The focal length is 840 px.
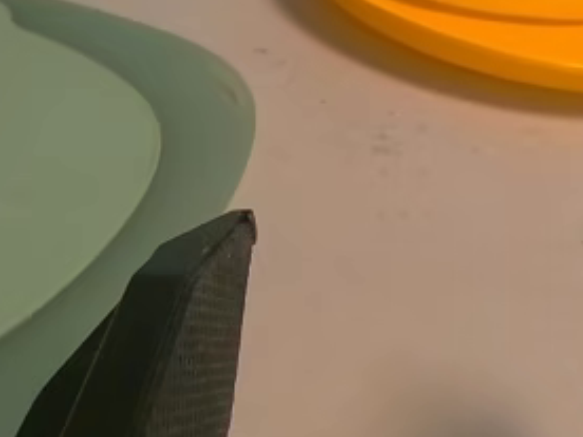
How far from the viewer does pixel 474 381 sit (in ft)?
0.58

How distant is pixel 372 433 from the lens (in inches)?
6.47

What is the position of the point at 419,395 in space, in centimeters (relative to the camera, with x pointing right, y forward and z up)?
(2.7, 17.3, -3.7)

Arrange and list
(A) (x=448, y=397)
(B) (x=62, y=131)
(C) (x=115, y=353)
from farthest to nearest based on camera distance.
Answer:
(B) (x=62, y=131), (A) (x=448, y=397), (C) (x=115, y=353)

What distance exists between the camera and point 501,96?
0.918 feet

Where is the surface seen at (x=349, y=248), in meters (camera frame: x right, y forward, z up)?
(0.015, 0.210, -0.007)

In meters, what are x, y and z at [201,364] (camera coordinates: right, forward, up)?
(-0.011, 0.108, -0.018)

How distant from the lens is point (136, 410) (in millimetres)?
90

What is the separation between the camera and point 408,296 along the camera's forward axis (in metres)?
0.20

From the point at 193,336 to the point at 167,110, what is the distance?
6.08 inches

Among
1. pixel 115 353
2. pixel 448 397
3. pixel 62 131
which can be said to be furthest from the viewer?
pixel 62 131

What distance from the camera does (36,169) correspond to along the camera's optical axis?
0.22 meters

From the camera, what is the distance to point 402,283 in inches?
7.88

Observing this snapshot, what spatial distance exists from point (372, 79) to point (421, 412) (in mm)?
141

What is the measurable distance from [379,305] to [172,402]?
4.07 inches

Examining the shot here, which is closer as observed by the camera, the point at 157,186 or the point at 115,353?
the point at 115,353

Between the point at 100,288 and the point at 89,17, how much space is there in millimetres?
133

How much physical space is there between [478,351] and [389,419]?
0.03 metres

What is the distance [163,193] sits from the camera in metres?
0.22

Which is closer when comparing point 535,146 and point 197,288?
point 197,288

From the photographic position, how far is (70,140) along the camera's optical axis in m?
0.23

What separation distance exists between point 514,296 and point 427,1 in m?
0.17
